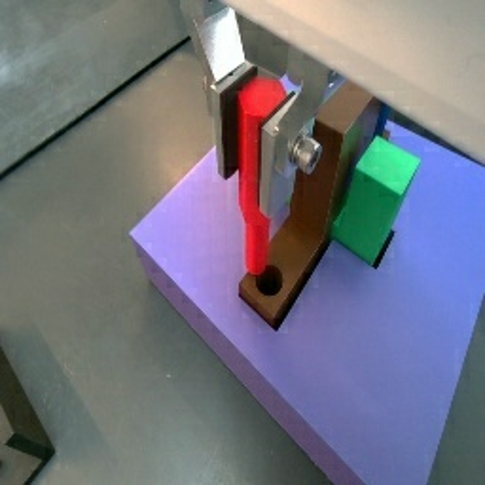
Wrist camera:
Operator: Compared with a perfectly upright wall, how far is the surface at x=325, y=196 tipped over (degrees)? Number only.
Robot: 1
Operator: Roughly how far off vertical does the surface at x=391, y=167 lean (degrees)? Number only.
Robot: 89
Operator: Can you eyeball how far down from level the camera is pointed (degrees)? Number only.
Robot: 53
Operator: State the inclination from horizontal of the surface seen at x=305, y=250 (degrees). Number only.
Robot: 4
